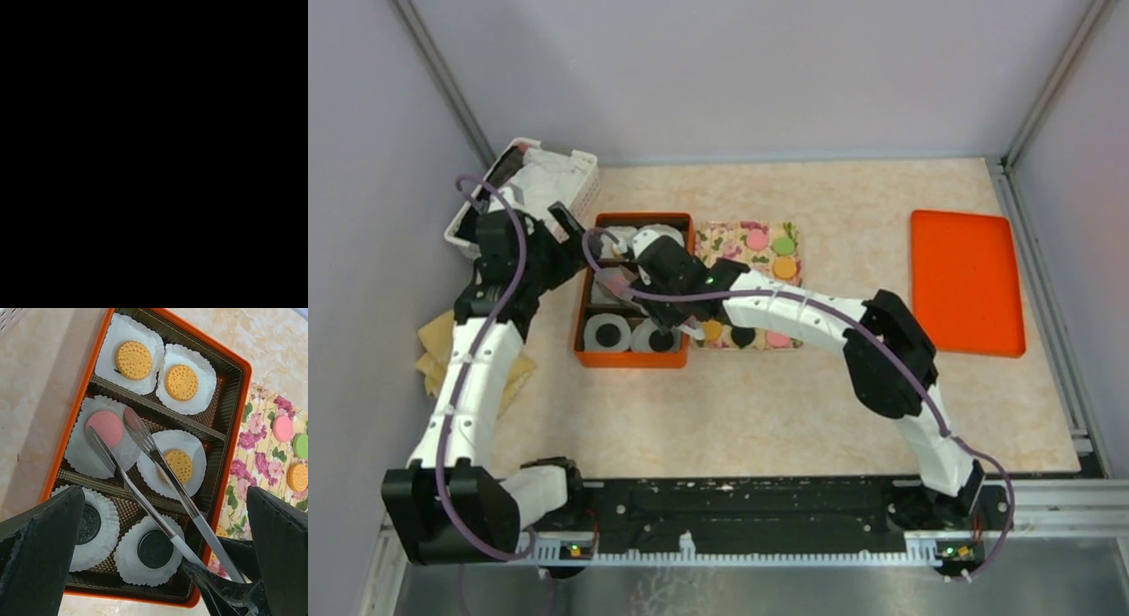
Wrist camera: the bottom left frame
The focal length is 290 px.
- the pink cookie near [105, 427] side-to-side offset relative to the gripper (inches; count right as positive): -2.7
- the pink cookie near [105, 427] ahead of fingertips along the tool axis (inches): 6.4
